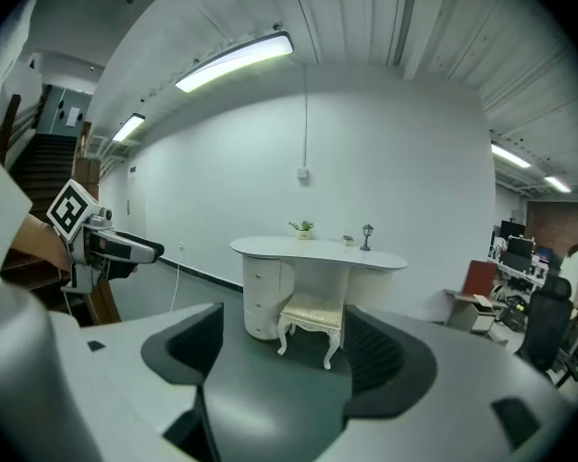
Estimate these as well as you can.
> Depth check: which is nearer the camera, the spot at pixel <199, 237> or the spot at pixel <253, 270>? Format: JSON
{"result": "spot at pixel <253, 270>"}
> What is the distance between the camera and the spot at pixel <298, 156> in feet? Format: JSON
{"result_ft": 5}
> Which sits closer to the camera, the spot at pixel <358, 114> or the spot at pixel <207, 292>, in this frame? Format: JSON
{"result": "spot at pixel <358, 114>"}
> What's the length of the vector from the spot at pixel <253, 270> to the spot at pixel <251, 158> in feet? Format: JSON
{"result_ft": 4}
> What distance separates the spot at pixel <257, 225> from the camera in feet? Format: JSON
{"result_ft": 5}
